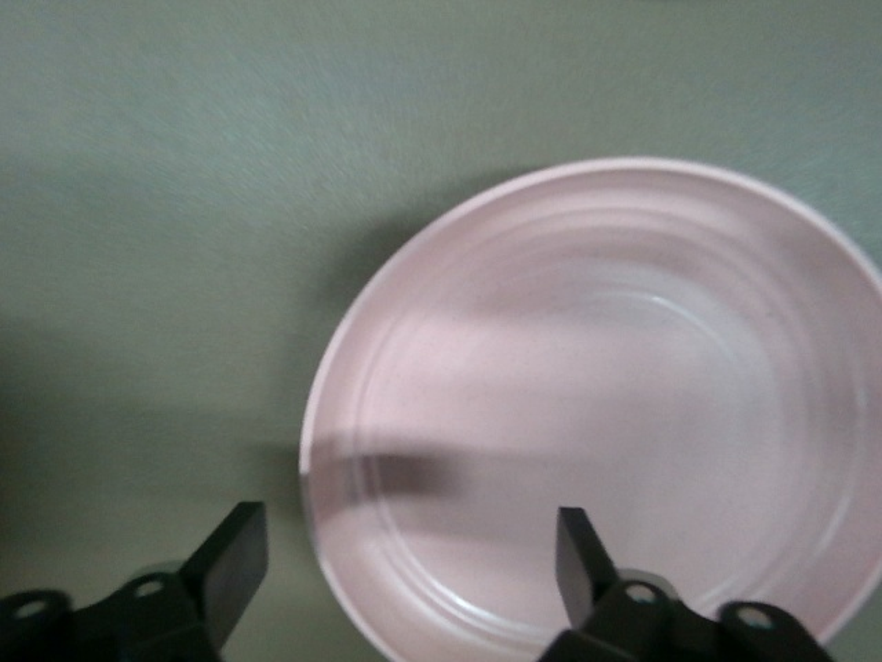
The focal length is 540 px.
Figure out the distance from the fingertips to the pink plate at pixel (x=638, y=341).
A: 3.9 inches B: 1.8 inches
A
